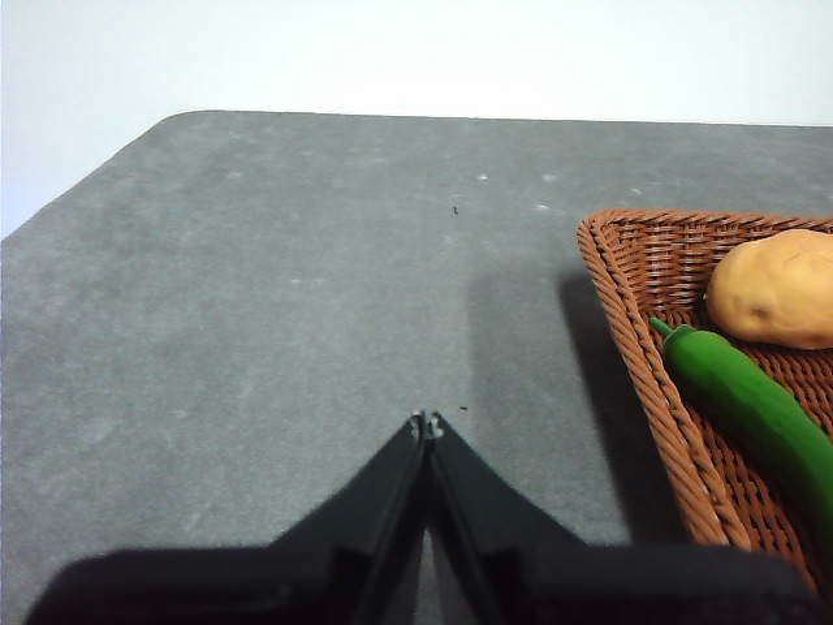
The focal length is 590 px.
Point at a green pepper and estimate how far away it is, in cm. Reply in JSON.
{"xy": [747, 404], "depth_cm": 25.8}
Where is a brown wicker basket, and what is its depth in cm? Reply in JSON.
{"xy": [652, 259], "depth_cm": 36.4}
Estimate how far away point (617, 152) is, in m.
0.636
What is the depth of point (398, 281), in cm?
40.6
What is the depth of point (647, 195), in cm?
54.2
